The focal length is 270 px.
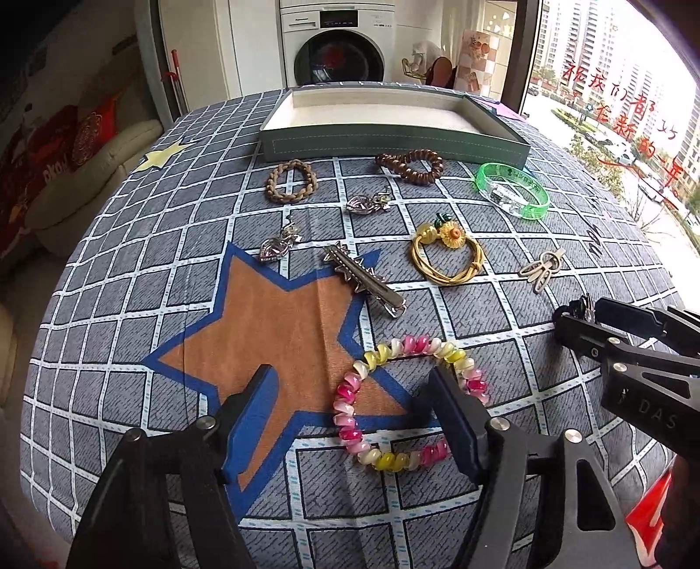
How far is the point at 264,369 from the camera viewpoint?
10.7 cm

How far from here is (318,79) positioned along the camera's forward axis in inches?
41.76

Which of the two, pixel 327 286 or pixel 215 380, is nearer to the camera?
pixel 215 380

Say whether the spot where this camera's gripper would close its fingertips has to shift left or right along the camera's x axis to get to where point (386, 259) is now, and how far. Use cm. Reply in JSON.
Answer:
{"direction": "right", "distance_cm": 2.0}

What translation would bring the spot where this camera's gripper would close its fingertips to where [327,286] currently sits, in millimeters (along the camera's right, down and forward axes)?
(-14, -42, 20)

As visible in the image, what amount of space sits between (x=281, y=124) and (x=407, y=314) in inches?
11.51

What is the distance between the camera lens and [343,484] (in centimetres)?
9.6

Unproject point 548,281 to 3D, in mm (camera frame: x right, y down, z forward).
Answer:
(137, -13, 153)

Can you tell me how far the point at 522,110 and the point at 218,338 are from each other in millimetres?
1527

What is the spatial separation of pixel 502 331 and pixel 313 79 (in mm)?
1523

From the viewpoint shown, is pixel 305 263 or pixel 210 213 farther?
pixel 210 213

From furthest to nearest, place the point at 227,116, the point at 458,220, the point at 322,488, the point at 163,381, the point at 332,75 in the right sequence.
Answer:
1. the point at 332,75
2. the point at 227,116
3. the point at 458,220
4. the point at 163,381
5. the point at 322,488

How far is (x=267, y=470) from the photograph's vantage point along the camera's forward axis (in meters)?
0.10

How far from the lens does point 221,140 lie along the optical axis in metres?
0.29

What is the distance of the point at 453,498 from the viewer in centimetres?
9.0

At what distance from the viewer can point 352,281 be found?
0.15 m

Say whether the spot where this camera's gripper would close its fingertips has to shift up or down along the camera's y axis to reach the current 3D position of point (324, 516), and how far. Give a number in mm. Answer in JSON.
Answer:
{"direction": "down", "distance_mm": 57}

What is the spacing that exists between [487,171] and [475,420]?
0.789 ft

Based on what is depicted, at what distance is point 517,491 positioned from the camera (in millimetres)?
45

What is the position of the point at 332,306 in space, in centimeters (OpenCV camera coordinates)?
(-1.1, 0.4, 14.3)

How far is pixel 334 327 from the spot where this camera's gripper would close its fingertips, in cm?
2.3

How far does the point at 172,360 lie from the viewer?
0.12 metres

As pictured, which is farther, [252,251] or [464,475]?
[252,251]

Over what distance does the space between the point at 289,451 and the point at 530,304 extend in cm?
15.8

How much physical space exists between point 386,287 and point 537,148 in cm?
38.2

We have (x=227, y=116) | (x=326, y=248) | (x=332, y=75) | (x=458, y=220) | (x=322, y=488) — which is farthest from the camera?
(x=332, y=75)

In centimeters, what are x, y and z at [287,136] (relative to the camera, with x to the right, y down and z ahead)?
(-6.1, -15.1, 21.4)
